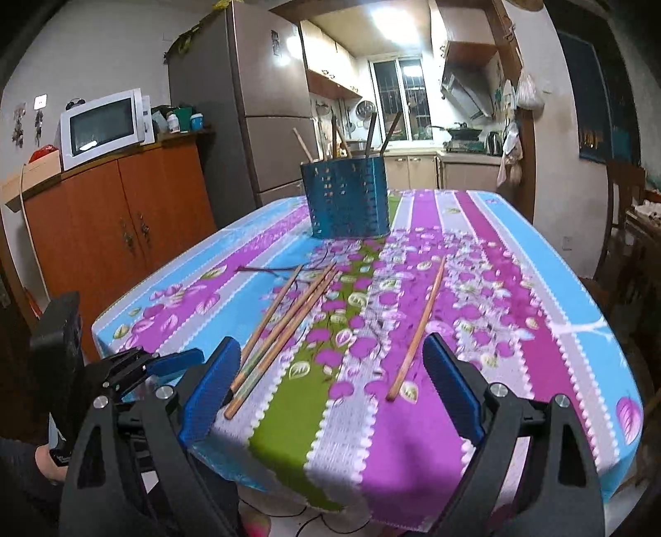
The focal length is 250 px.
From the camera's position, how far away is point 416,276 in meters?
0.301

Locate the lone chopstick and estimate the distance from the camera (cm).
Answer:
(420, 329), 21.7 cm

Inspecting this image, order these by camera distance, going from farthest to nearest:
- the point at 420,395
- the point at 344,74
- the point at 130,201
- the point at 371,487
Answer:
the point at 344,74 > the point at 130,201 > the point at 420,395 > the point at 371,487

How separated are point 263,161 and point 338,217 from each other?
76.5 cm

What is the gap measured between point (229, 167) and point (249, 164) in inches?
5.26

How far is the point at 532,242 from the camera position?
0.329 m

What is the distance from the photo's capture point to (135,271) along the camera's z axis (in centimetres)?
73.8

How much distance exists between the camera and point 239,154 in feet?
3.173

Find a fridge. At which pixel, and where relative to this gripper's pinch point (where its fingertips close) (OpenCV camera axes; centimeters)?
[248,112], offset (-35.2, -71.5, 74.0)

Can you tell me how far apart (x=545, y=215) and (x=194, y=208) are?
6.253ft

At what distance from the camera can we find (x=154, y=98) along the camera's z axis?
2.957 feet

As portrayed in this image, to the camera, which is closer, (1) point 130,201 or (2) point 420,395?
(2) point 420,395

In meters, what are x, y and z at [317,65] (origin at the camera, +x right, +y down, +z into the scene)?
(-0.132, -1.845, 1.695)

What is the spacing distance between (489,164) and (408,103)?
2.285 meters

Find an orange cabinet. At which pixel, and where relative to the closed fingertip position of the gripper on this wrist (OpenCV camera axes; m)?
(120, 223), offset (-0.760, -0.216, 0.534)

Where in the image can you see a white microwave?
(103, 126)

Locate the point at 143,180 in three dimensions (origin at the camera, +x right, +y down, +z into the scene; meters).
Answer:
(-0.720, -0.355, 0.725)

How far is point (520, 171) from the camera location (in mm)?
1113

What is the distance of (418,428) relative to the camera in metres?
0.136

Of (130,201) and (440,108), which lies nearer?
(130,201)

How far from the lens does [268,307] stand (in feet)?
0.949
